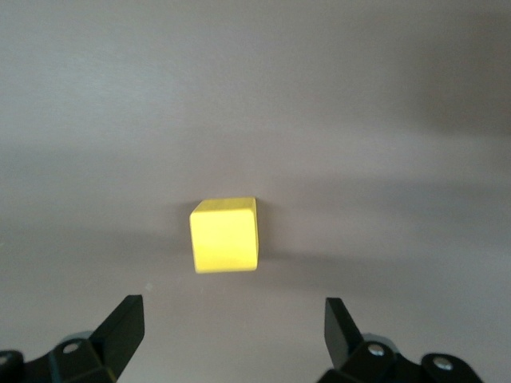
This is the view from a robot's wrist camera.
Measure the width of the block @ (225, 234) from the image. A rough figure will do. 5 cm
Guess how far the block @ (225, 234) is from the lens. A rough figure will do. 24 cm
